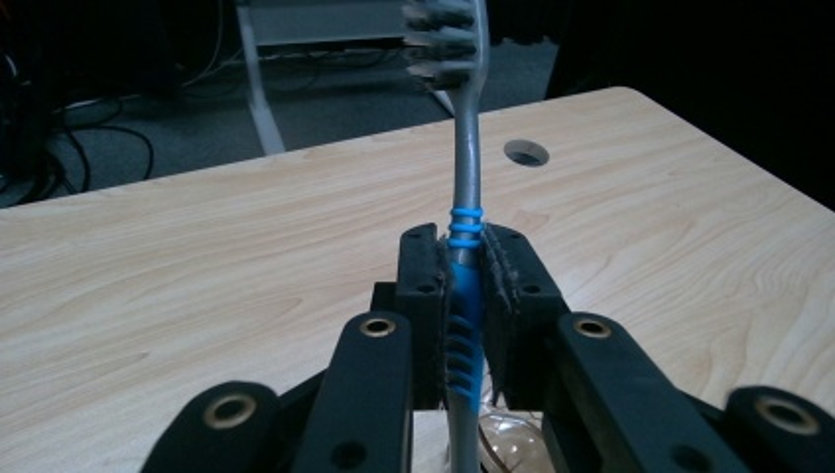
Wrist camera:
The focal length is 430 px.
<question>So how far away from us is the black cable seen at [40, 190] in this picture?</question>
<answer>49.3 inches</answer>
